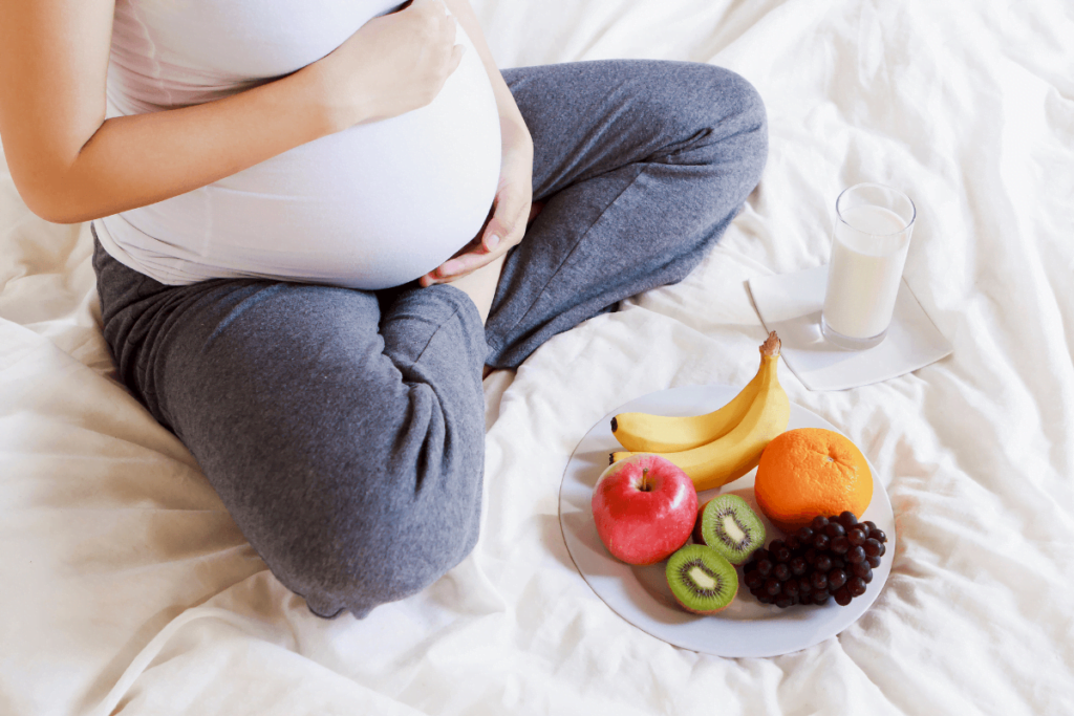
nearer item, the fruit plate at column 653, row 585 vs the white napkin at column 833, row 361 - the fruit plate
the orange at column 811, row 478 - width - 7.7 cm
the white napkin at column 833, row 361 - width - 10.1 cm
